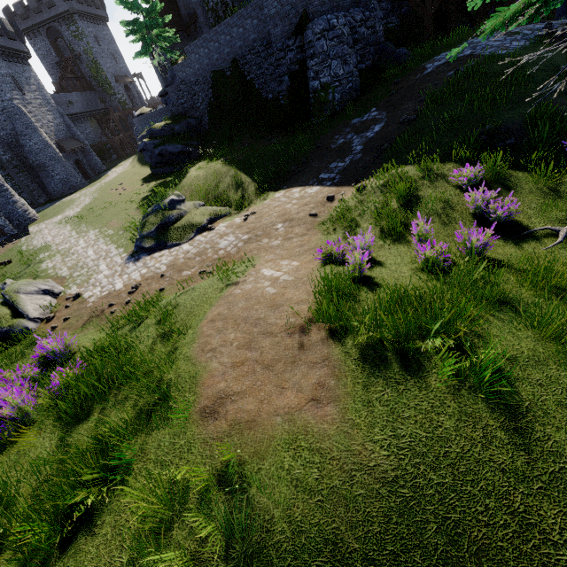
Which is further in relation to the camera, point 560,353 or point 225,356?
point 225,356

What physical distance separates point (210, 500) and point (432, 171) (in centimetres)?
856

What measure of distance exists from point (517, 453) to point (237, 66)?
23.7m

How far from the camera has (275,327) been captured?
4867mm

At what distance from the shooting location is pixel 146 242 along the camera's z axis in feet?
39.0

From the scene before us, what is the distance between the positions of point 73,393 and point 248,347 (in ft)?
9.66

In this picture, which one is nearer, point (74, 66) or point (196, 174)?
point (196, 174)

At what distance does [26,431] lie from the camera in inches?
170

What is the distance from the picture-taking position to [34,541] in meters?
2.83

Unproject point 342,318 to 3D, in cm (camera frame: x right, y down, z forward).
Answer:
(85, 50, 409)

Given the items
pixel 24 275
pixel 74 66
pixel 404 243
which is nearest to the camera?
pixel 404 243

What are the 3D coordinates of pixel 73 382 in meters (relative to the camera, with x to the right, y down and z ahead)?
(-3.51, 1.65, 4.72)

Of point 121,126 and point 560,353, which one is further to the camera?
point 121,126

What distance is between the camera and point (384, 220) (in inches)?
295

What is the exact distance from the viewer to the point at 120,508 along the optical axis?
3244 millimetres

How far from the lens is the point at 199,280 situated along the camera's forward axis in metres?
8.87

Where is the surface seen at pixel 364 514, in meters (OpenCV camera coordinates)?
(0.77, 2.20, 2.70)

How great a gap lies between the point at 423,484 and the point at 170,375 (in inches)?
150

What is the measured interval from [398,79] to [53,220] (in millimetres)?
26390

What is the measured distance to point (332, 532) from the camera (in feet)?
8.79

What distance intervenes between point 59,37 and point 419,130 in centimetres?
6648

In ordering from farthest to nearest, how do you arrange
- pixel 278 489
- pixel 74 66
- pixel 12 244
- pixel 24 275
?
pixel 74 66
pixel 12 244
pixel 24 275
pixel 278 489

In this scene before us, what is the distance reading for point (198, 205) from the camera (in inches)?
538
